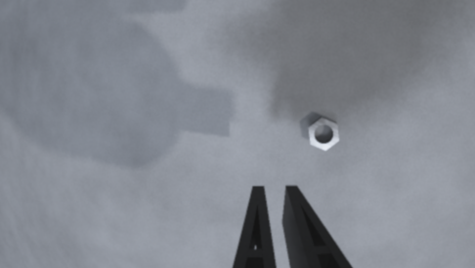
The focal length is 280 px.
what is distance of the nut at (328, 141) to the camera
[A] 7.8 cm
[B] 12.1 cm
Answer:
B
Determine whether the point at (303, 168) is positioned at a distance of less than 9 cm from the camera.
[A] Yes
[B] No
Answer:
B
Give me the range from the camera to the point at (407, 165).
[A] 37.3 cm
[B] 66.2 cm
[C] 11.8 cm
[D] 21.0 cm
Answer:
C
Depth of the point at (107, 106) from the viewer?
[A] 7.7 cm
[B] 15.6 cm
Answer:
B
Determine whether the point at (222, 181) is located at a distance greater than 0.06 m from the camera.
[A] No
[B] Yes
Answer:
B
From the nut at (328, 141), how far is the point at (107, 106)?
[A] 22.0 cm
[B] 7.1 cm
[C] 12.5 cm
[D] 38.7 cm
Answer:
C
